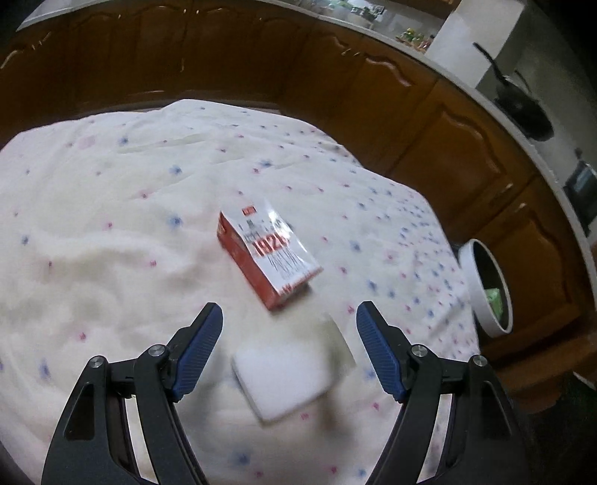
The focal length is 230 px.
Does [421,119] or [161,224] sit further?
[421,119]

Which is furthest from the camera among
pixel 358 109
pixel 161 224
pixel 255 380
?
pixel 358 109

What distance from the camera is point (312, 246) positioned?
0.23 metres

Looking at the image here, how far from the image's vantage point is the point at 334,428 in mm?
141

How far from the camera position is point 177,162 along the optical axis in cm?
23.3

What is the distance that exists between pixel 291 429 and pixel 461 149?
0.82 m

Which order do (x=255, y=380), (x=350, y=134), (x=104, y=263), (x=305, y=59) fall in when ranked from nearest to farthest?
1. (x=255, y=380)
2. (x=104, y=263)
3. (x=350, y=134)
4. (x=305, y=59)

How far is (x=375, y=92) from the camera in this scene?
76.3 cm

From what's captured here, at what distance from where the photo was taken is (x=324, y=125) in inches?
42.89

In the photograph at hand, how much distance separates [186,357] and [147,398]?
25 mm

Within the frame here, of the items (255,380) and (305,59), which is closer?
(255,380)

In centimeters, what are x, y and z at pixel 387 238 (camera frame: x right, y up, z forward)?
(13.1, 0.8, 28.2)

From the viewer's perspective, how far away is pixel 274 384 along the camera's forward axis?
12.6cm

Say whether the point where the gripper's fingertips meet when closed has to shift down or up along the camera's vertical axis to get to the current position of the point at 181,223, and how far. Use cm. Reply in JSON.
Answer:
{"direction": "up", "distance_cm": 5.5}

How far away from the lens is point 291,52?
1057mm

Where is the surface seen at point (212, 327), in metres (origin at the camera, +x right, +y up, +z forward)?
(-0.036, -0.040, 0.101)

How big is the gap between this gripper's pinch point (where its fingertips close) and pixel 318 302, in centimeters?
7.9

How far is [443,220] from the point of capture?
66.1cm

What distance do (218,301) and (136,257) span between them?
0.08 metres

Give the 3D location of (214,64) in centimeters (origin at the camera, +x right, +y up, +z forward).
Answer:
(-42.3, 104.0, 97.6)

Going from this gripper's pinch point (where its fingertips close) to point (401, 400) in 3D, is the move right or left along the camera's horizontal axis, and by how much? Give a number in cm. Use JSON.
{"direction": "right", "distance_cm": 3.8}

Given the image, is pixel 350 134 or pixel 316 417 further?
pixel 350 134

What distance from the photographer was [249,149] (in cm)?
28.6

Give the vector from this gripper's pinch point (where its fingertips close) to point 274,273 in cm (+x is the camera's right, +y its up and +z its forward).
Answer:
(-1.0, 1.4, 4.0)

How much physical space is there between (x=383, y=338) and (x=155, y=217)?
204 millimetres

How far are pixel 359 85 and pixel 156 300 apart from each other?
1.10 metres

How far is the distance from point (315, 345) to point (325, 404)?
6.1 centimetres
